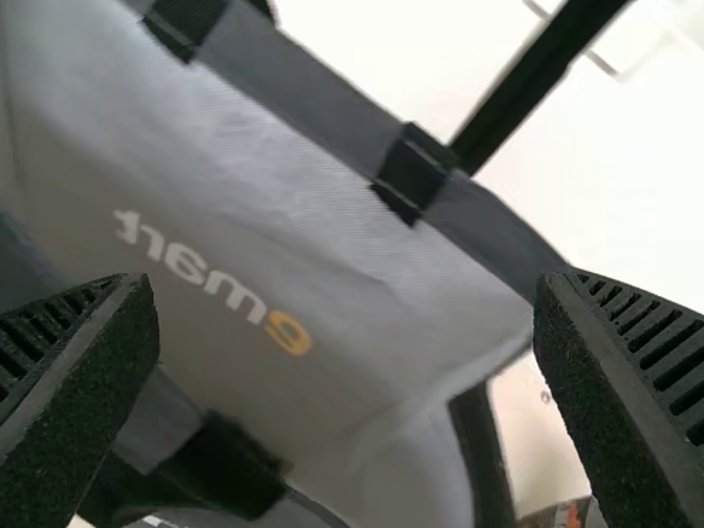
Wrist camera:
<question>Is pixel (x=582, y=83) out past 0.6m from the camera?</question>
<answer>No</answer>
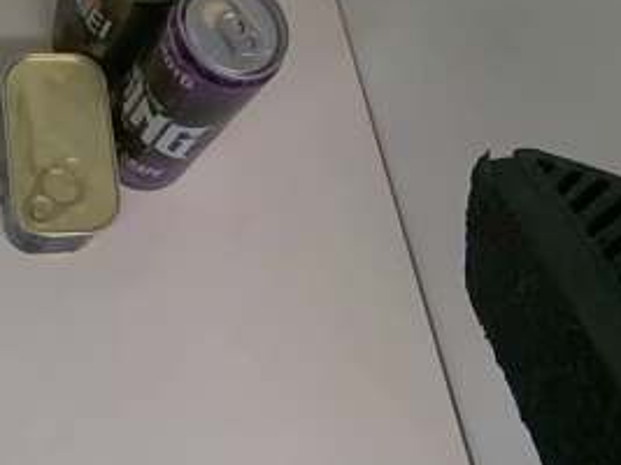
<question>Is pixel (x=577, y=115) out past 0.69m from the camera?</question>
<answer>No</answer>
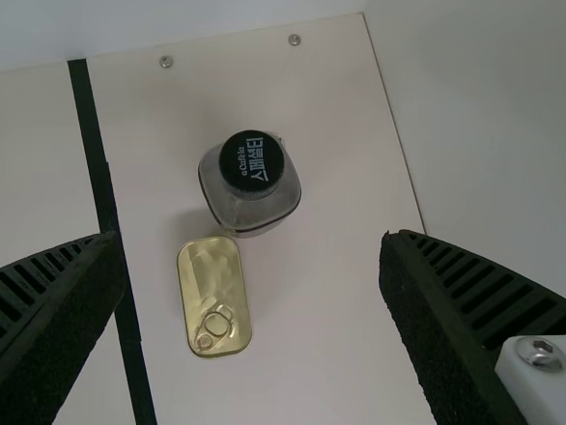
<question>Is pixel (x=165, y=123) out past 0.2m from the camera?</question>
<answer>Yes</answer>
